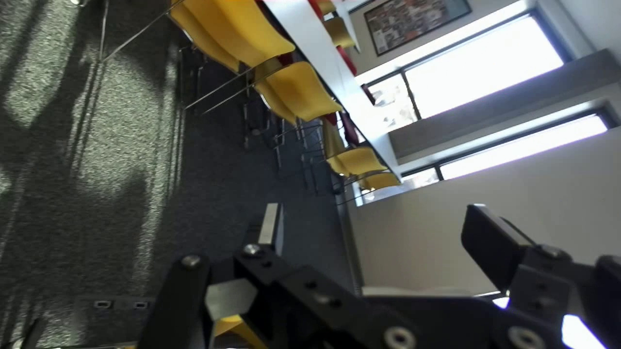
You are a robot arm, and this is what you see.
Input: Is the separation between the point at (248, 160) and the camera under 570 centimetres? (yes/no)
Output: yes
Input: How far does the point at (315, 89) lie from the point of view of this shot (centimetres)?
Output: 191.1 centimetres
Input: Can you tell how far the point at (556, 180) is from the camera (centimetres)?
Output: 318.4 centimetres
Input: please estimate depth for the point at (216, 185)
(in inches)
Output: 80.1 inches
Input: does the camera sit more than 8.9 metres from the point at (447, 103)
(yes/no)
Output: no
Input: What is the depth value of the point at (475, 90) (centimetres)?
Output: 416.3 centimetres
